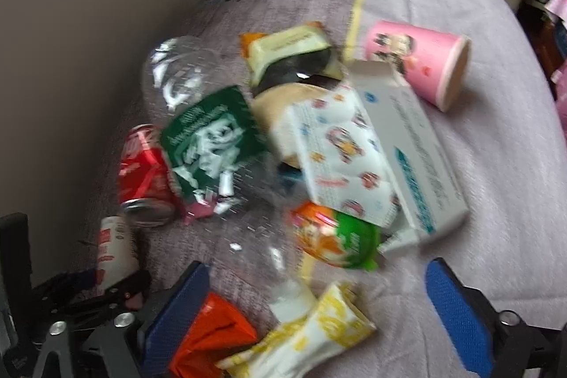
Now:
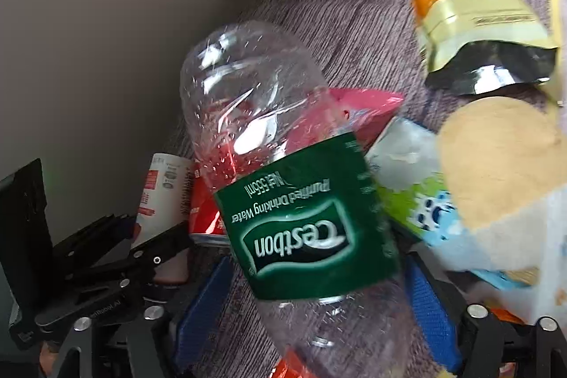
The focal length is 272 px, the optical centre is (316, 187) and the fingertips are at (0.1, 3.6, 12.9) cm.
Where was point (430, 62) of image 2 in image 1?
[251, 83]
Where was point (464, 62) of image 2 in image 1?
[272, 76]
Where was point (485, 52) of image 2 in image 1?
[283, 66]
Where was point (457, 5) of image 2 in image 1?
[263, 43]
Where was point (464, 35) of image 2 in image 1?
[267, 60]
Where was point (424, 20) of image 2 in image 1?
[248, 59]
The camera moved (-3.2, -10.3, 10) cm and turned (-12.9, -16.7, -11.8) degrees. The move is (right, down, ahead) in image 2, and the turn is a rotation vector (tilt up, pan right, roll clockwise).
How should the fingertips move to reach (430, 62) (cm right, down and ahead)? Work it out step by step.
Match in image 1: (251, 83)
Lens distortion: too large to triangulate
Estimated depth ≈ 14.3 cm
Right of the camera ≈ 6.9 cm
Down from the camera ≈ -7.6 cm
Offset = (right, down, depth) − fingertips = (6.9, -7.6, 14.3) − (0.1, 3.6, 12.9) = (6.8, -11.2, 1.4) cm
Would closing now pinch that exact spot? no
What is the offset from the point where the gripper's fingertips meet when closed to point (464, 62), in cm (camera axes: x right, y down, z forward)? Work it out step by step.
Match in image 1: (272, 76)
Lens distortion: too large to triangulate
Estimated depth ≈ 12.0 cm
Right of the camera ≈ 8.0 cm
Down from the camera ≈ -6.8 cm
Offset = (right, down, depth) − fingertips = (8.0, -6.8, 12.0) − (0.1, 3.6, 12.9) = (7.9, -10.4, -0.9) cm
Would closing now pinch that exact spot? no
